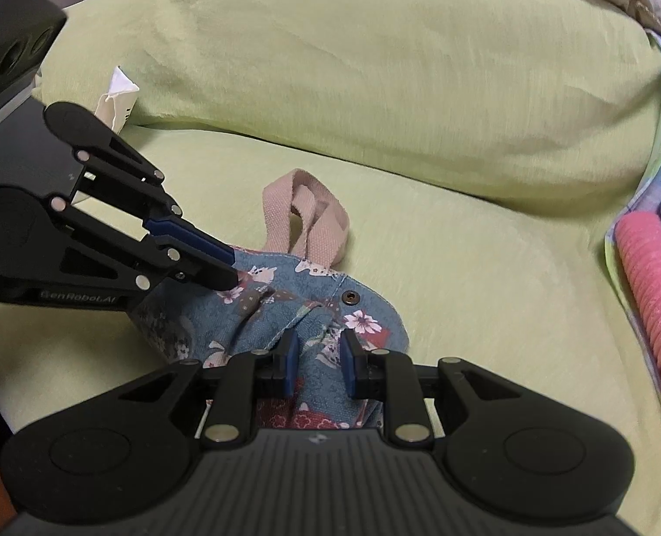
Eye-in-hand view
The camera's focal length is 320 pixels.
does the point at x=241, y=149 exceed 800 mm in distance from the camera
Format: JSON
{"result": false}

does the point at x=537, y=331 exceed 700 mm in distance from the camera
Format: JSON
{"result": false}

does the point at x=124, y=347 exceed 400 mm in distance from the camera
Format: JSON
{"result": false}

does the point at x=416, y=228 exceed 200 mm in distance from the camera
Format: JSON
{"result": true}

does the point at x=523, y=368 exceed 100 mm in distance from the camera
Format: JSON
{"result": true}

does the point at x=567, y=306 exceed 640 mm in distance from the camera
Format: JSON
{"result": false}

